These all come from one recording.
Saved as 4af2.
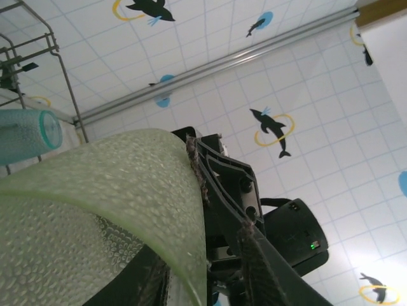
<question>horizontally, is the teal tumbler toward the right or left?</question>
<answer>left</answer>
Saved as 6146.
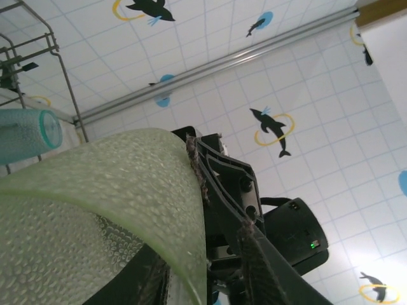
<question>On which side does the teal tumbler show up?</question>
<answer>left</answer>
